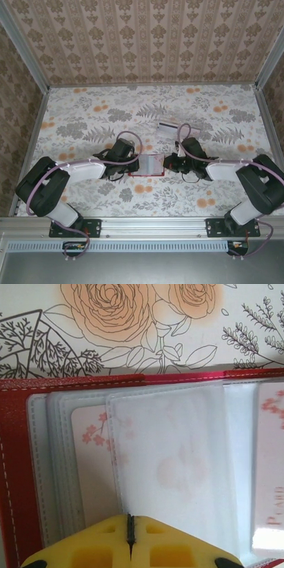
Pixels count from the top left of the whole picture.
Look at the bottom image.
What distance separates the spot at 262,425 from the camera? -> 122 millimetres
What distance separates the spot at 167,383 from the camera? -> 111 millimetres
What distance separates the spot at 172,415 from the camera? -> 102 millimetres
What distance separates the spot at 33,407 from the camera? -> 83 millimetres
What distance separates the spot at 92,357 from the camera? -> 102 millimetres
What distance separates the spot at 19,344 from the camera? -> 90 millimetres
